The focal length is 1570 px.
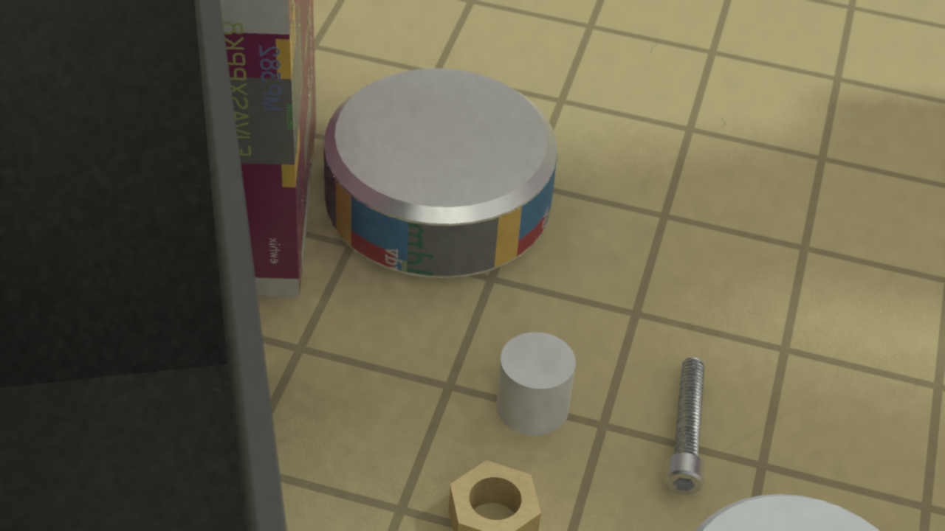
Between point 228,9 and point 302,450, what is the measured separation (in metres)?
0.14

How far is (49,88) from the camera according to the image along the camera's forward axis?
43.6 cm

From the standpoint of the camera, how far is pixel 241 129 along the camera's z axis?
50.1 cm

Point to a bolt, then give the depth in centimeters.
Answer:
[687,433], 51.1 centimeters

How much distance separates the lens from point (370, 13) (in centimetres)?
67.7

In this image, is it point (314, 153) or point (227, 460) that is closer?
point (227, 460)

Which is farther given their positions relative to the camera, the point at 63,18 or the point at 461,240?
the point at 461,240

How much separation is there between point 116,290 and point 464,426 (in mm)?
121

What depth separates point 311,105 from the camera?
593 mm

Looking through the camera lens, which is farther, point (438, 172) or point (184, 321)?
point (438, 172)

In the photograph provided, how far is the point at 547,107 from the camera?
2.095 feet

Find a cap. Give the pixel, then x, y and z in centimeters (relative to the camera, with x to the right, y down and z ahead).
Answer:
(535, 383), at (2.0, 3.8, 50.3)

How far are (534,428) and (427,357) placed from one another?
49 mm

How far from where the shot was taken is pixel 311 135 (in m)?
0.59

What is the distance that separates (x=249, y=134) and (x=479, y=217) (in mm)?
89

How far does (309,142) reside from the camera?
23.09 inches

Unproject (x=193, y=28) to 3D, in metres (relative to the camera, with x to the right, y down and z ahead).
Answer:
(-0.076, -0.065, 0.430)

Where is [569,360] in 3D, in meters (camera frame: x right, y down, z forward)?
(0.032, 0.031, 0.510)

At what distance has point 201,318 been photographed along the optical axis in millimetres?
512
